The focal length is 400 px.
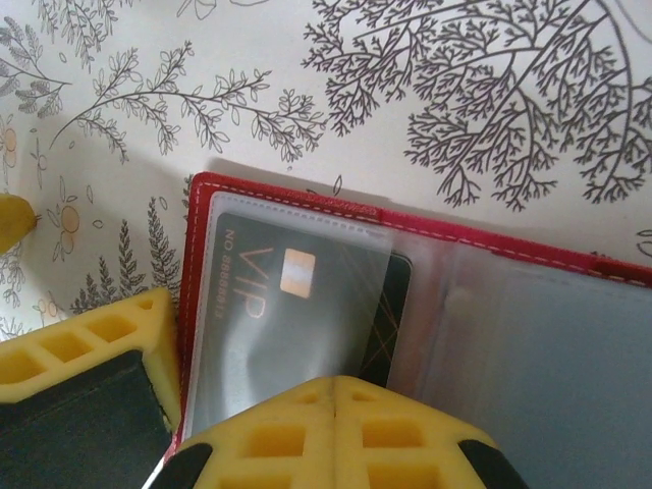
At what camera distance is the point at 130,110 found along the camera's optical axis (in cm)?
13.7

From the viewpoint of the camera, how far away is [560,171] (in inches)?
2.99

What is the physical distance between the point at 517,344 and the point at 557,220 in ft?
0.084

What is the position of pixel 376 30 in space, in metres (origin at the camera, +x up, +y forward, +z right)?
(0.050, 0.091, 0.011)

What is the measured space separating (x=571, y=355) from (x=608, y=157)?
0.037 m

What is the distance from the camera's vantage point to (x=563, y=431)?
76 millimetres

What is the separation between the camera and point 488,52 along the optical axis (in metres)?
0.080

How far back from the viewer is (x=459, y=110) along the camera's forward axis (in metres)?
0.084

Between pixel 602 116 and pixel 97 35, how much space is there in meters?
0.160

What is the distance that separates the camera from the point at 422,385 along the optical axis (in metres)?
0.089

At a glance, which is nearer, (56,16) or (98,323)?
(98,323)

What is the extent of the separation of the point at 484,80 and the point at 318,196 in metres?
0.045

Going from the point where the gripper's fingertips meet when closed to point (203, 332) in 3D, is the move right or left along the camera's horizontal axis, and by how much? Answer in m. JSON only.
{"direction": "left", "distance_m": 0.039}

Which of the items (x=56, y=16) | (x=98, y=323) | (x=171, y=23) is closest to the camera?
(x=98, y=323)

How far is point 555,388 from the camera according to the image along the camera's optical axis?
0.250ft

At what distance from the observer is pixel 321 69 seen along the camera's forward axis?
0.326 ft

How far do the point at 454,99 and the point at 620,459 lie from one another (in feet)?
0.250

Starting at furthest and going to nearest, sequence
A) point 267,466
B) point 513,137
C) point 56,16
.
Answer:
point 56,16, point 513,137, point 267,466

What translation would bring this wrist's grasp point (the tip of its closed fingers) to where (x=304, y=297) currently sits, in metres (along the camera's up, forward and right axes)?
(0.022, 0.009, -0.008)

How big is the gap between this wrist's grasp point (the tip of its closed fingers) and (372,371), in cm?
1.1

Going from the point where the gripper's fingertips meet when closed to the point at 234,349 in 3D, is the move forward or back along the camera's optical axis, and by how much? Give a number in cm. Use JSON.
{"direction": "forward", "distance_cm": 2.1}

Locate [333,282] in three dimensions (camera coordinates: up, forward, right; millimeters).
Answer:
(-9, 98, 1)

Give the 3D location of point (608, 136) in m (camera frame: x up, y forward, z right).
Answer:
(0.020, 0.072, 0.051)

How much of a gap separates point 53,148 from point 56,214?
1.07 inches

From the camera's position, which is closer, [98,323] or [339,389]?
[339,389]

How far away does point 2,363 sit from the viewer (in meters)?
0.083
